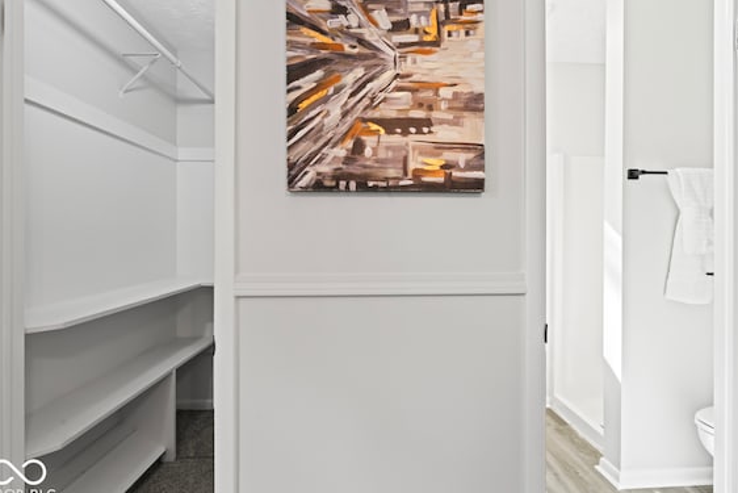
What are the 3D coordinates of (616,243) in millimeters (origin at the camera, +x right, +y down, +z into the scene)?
(1270, -14, 2860)

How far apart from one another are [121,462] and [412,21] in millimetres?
2474

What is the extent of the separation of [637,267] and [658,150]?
0.60 meters

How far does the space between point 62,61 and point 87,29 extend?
0.29 m

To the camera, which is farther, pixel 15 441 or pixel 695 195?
pixel 695 195

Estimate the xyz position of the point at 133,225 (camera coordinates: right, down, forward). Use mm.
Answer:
(-1350, -121, 3245)

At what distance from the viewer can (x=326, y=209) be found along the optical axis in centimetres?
168

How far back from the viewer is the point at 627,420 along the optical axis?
2.79 metres

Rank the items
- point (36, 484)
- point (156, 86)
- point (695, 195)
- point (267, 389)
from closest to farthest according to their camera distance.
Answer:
1. point (267, 389)
2. point (36, 484)
3. point (695, 195)
4. point (156, 86)

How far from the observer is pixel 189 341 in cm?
385

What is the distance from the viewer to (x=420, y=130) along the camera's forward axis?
5.47 ft

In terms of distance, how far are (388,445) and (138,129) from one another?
8.09 ft

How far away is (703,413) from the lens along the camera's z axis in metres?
2.60

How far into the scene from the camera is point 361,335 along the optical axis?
1696mm

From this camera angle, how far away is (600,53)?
407 cm

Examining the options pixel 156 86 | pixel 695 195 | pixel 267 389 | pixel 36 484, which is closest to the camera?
pixel 267 389

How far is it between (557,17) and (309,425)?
294cm

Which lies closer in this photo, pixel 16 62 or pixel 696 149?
pixel 16 62

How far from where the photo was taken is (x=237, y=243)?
167 centimetres

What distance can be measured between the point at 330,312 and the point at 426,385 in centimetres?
37

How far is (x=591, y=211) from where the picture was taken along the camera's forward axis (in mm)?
4087

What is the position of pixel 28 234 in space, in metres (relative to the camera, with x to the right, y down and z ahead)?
(-1.32, -0.05, 2.20)

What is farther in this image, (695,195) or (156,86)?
(156,86)
